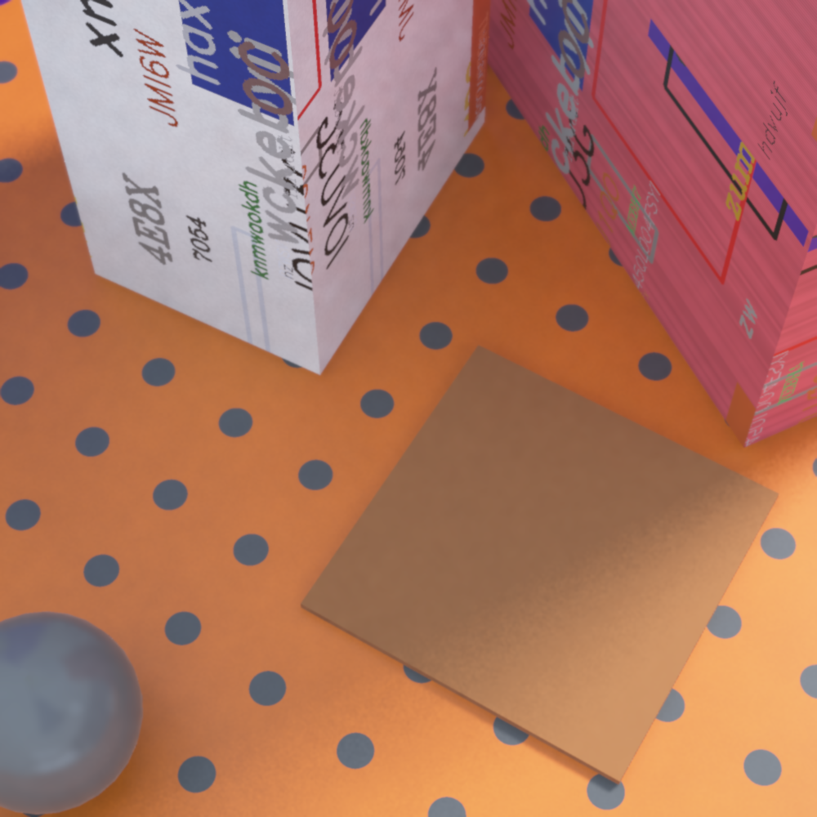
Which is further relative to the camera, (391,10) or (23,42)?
(23,42)

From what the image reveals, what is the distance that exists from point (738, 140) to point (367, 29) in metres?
0.083

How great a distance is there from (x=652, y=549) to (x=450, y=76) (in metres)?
0.129

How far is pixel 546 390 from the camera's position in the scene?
1.440 feet

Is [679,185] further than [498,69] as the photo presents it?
No

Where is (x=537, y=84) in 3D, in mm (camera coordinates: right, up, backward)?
(34, 87, -467)

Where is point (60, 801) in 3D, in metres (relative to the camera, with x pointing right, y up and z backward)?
(-0.072, -0.082, -0.364)

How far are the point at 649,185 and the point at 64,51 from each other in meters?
0.142

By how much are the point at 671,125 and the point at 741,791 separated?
151 millimetres

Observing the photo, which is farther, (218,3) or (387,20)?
(387,20)

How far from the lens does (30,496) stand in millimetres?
426

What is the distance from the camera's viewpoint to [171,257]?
0.432 metres

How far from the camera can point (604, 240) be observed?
46.5 centimetres

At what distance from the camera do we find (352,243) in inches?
16.67

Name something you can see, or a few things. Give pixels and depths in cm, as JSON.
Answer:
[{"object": "tile", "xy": [543, 560], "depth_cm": 41.5}]

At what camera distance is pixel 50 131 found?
48.5 centimetres

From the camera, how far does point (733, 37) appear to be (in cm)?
35.6

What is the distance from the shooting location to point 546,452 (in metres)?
0.430
